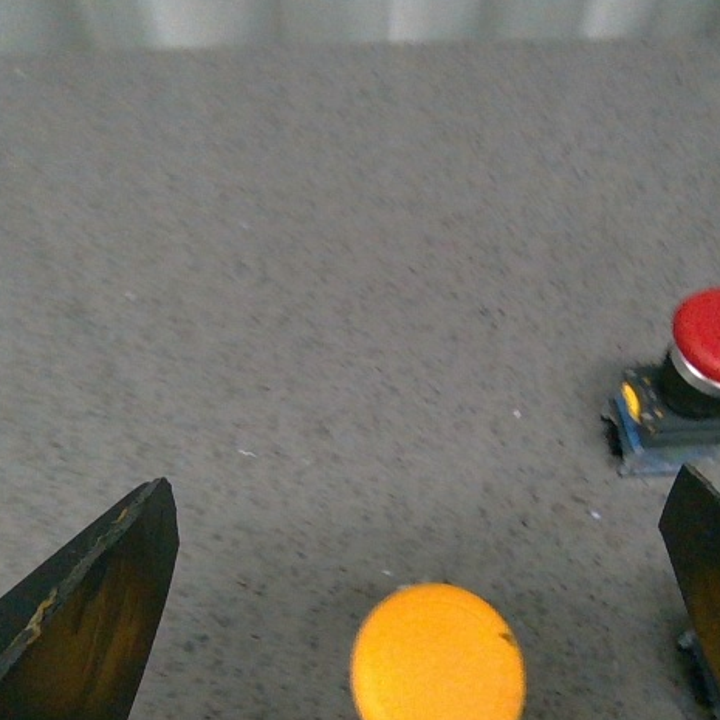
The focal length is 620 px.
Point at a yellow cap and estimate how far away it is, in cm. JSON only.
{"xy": [435, 660], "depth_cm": 13.3}
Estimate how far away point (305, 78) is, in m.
0.430
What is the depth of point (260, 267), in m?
0.316
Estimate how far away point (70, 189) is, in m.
0.357
